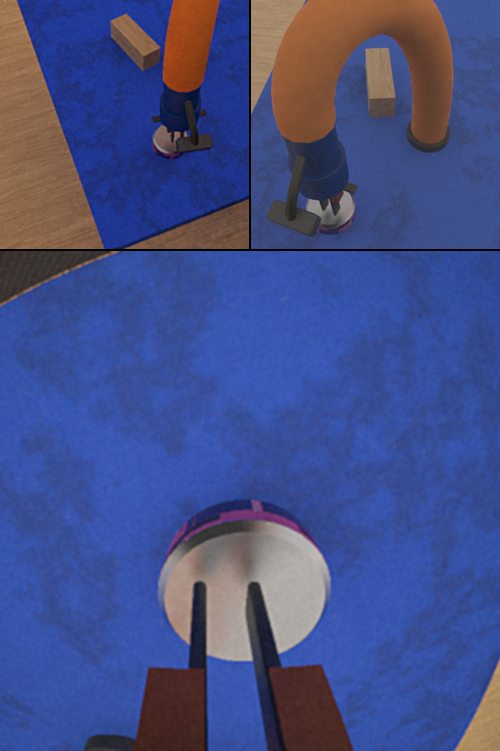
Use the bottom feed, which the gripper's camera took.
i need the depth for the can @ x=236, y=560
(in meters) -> 0.145 meters
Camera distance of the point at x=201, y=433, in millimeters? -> 160 millimeters
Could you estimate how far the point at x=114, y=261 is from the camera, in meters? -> 0.127 meters
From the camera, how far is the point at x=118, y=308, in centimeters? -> 13.6 centimeters
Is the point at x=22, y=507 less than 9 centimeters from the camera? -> no
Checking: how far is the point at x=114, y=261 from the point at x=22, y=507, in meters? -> 0.147 meters
